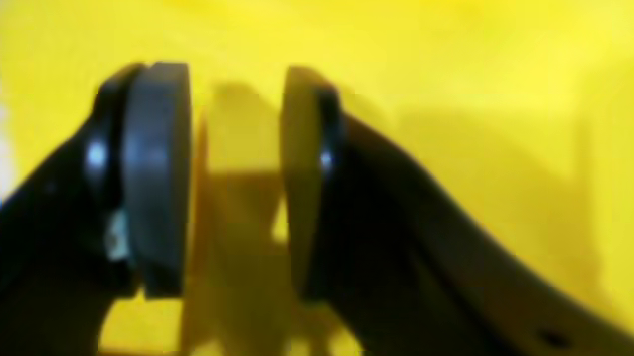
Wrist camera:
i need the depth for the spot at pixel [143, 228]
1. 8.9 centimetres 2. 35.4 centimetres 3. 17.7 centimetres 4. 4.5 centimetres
1
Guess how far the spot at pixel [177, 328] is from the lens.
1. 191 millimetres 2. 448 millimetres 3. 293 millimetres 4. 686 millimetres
1
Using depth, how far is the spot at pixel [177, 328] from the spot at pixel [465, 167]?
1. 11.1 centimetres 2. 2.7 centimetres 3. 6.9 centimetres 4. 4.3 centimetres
1
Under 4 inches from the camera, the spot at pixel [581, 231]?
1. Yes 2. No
2
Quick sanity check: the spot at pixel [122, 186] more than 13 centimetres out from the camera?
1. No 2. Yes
1
